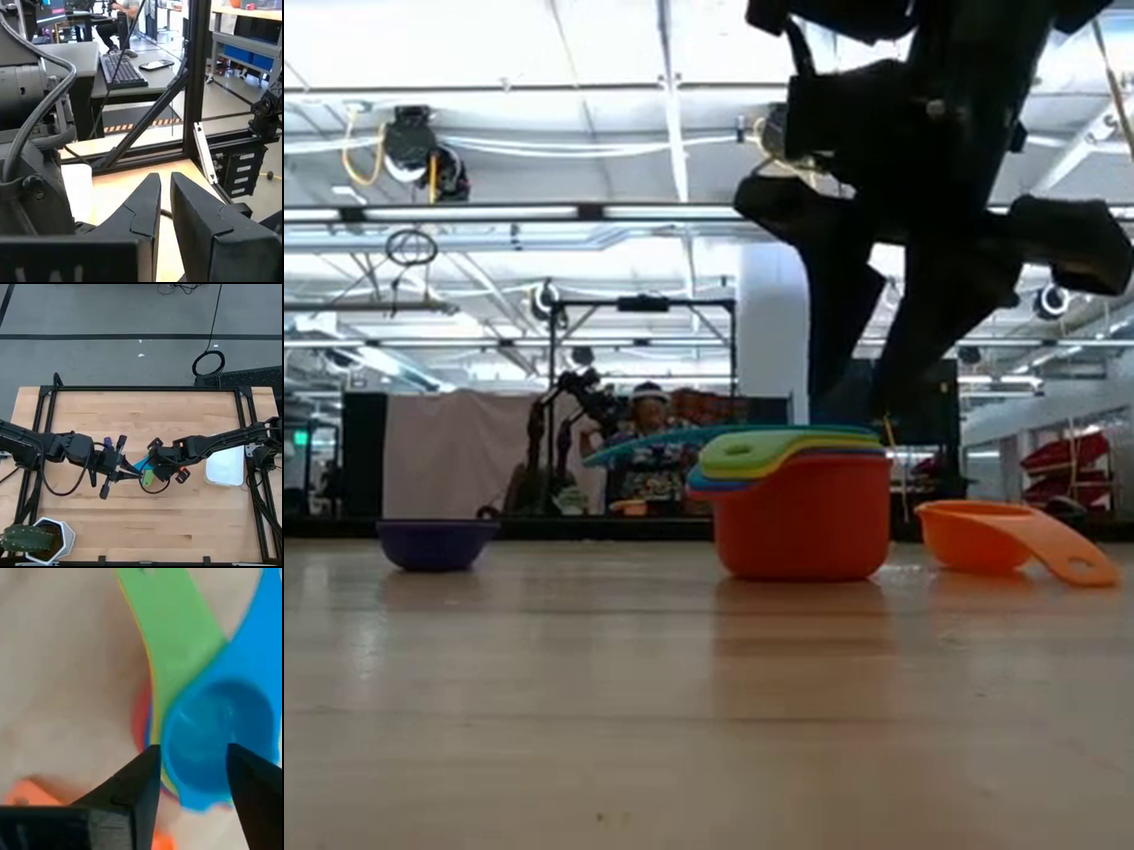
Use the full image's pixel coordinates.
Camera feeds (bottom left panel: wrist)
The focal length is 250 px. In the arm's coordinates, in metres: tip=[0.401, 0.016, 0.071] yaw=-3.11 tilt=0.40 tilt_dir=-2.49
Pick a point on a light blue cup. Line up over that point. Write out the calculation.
Light blue cup: pixel (224, 721)
Where the gripper would land: (176, 742)
Error right in the picture: about 0.028 m
Error up in the picture: about 0.008 m
Picture right, in the arm's axes = (cos(yaw), sin(yaw)) = (cos(-3.11), sin(-3.11)) = (-1.000, -0.032)
Picture up, in the arm's axes = (-sin(yaw), cos(yaw)) = (0.032, -1.000)
Move = error right * picture right + error up * picture up = 0.028 * (-1.000, -0.032) + 0.008 * (0.032, -1.000) = (-0.028, -0.009) m
New position = tip + move = (0.401, 0.016) + (-0.028, -0.009) = (0.373, 0.007) m
Length of the move = sqrt((-0.028)^2 + (-0.009)^2) = 0.029 m
Already lined up (within 0.02 m)? 0.029 >= 0.02, so no
